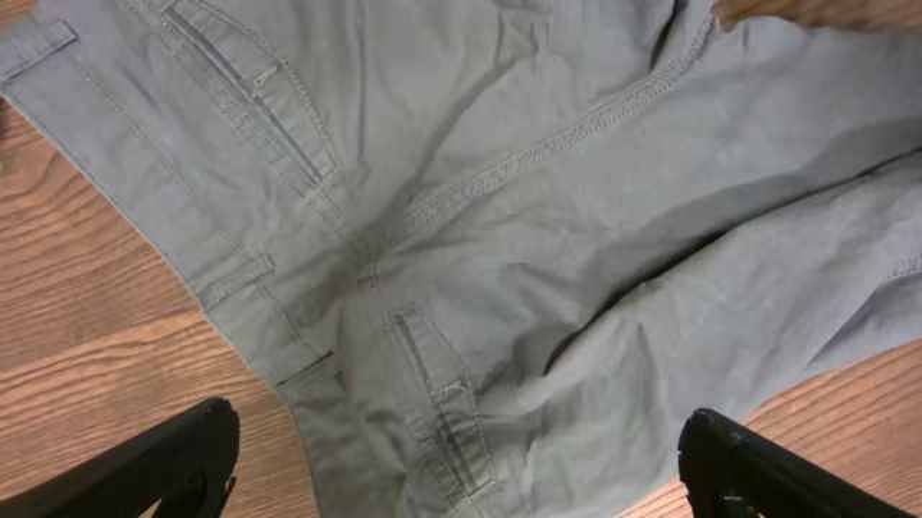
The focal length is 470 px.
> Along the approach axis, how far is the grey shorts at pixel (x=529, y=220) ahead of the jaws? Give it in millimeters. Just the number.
214
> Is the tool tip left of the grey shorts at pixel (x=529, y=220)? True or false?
True
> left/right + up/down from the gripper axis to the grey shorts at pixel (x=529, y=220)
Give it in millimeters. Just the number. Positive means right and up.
43, -39
